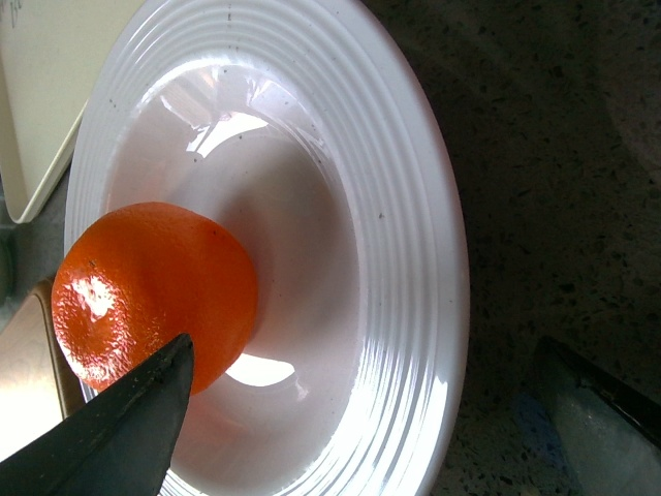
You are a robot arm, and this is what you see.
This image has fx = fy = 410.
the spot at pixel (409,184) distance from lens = 9.1 cm.
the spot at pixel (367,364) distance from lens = 10.4 cm.
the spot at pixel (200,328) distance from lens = 13.4 cm.
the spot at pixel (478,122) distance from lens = 11.5 cm.
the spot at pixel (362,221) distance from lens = 10.4 cm.
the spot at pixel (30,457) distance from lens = 6.1 cm.
